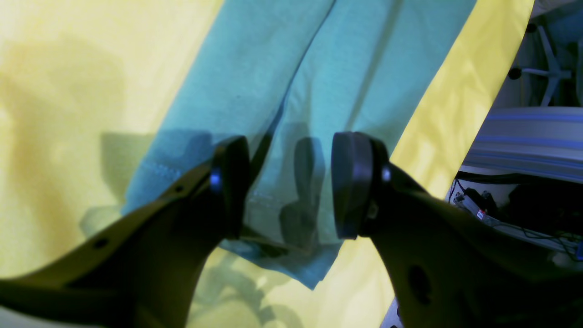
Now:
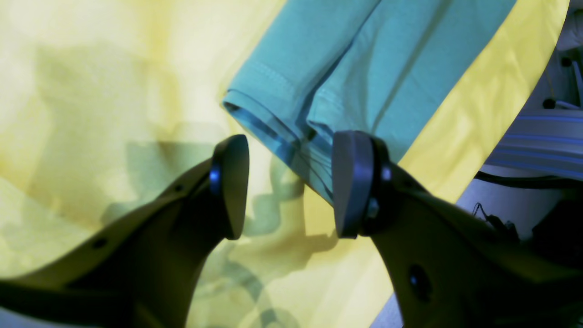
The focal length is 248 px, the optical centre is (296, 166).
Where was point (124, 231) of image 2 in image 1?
on the gripper
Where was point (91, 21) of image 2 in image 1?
out of view
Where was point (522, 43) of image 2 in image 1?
[480, 51]
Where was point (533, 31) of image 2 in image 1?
[490, 35]
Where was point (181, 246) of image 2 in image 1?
on the gripper
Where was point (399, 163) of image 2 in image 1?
hidden
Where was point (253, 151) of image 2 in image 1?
hidden
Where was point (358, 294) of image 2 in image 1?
out of view
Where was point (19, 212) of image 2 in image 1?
out of view
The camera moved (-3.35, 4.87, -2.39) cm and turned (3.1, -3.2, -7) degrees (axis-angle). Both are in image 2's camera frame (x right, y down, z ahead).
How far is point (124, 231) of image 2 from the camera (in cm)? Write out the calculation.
Same point in image 1: it moves with the camera, so can't triangulate
Depth by eye ≈ 6.1 cm
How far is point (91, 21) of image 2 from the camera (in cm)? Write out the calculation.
Same point in image 1: out of view, so can't triangulate
Depth by eye ≈ 11.9 cm
